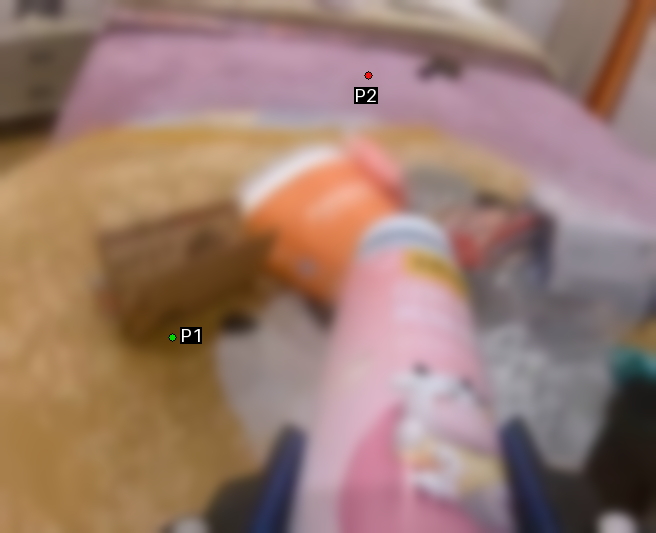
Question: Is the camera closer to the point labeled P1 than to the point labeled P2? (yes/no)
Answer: yes

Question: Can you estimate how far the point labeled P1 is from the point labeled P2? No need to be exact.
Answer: 1177 millimetres

